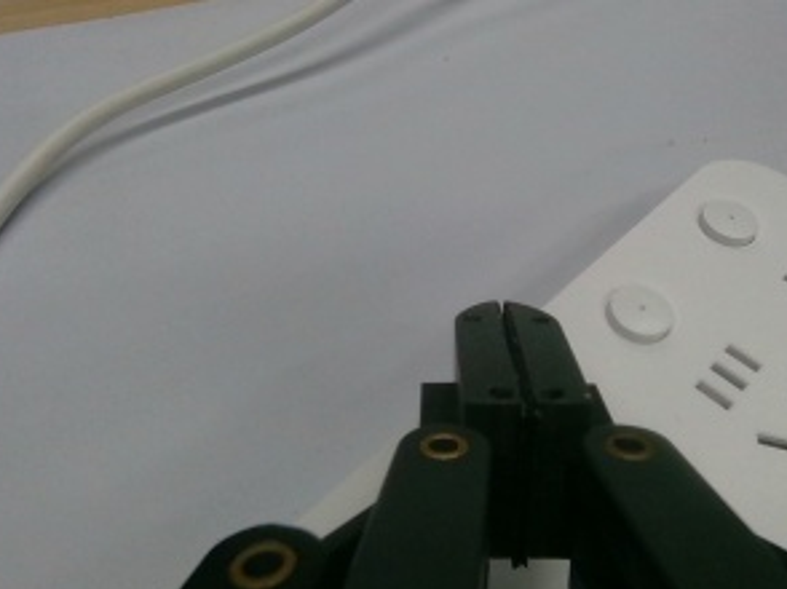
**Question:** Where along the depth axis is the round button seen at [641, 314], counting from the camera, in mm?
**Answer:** In camera coordinates, the round button seen at [641, 314] has a depth of 127 mm.

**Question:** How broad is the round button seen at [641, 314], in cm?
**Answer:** A gripper closing on the round button seen at [641, 314] needs an opening of about 1.5 cm.

